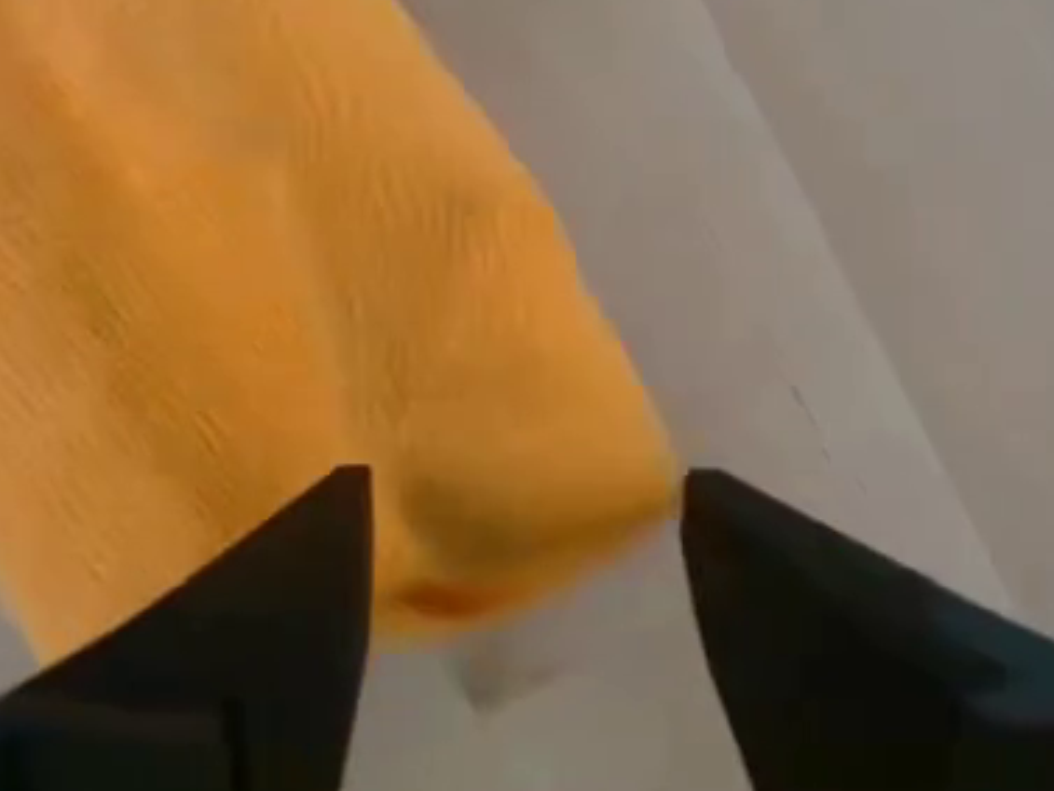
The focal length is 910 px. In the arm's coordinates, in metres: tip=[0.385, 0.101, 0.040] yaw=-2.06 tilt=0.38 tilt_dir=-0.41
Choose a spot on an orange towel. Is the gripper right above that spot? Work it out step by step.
Orange towel: at (149, 199)
Spot straight below the gripper: (532, 462)
Gap right in the image ~ -0.061 m
Gap up in the image ~ 0.043 m
Image right, in the arm's axes = (cos(yaw), sin(yaw)) = (cos(-2.06), sin(-2.06)) = (-0.470, -0.883)
Image up, in the arm's axes = (-sin(yaw), cos(yaw)) = (0.883, -0.470)
Move = gap right * image right + gap up * image up = -0.061 * (-0.470, -0.883) + 0.043 * (0.883, -0.470) = (0.067, 0.034) m
Target = tip + move = (0.385, 0.101) + (0.067, 0.034) = (0.452, 0.135) m
Length of the move = sqrt(0.067**2 + 0.034**2) = 0.075 m
Lined up (within 0.02 m)? 0.075 >= 0.02, so no
